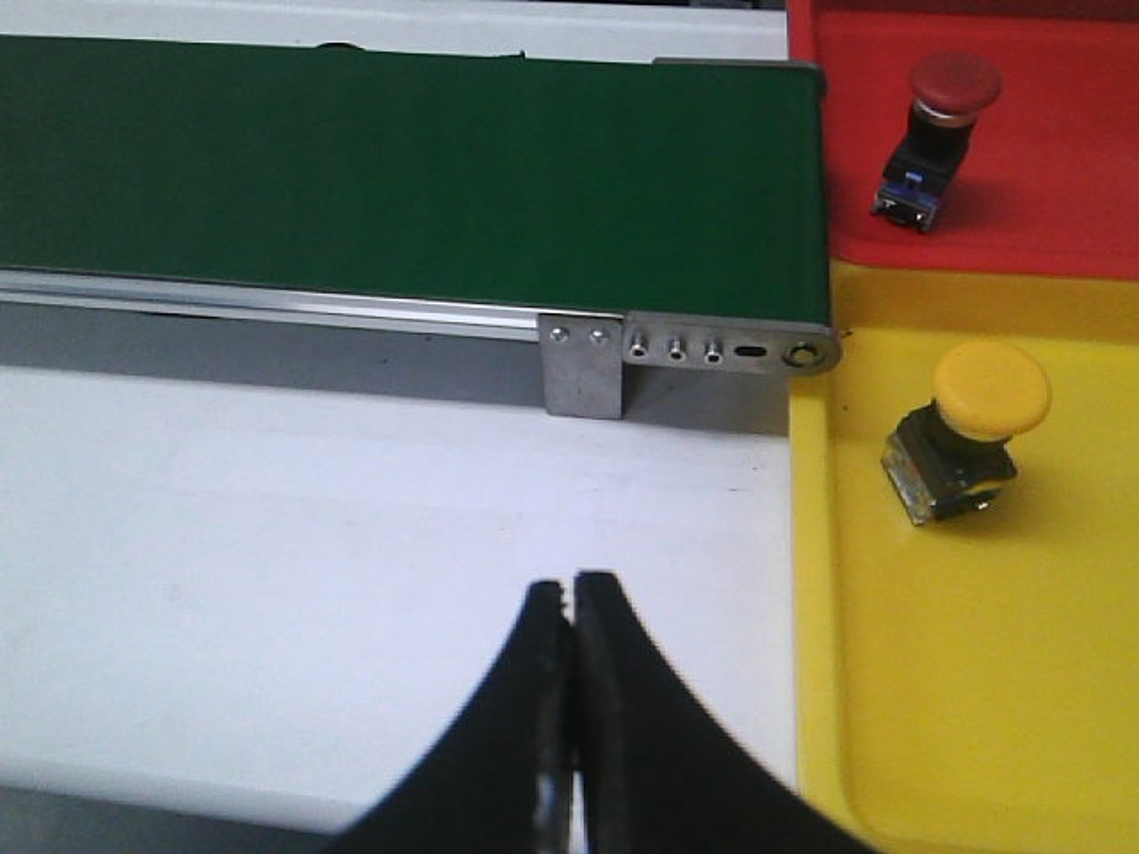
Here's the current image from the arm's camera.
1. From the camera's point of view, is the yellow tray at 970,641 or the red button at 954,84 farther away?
The red button.
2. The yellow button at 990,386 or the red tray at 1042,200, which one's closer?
The yellow button.
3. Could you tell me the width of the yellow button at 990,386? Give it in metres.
Around 0.036 m.
